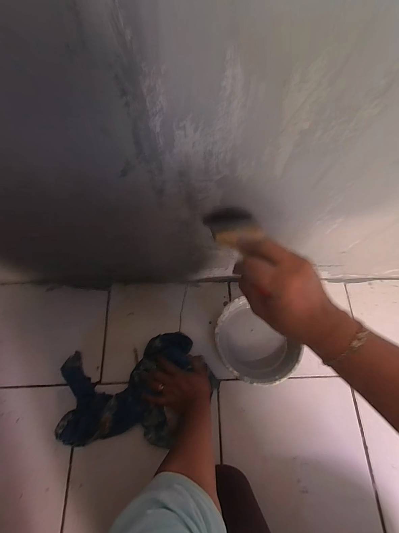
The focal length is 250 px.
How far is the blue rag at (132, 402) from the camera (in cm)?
54.4
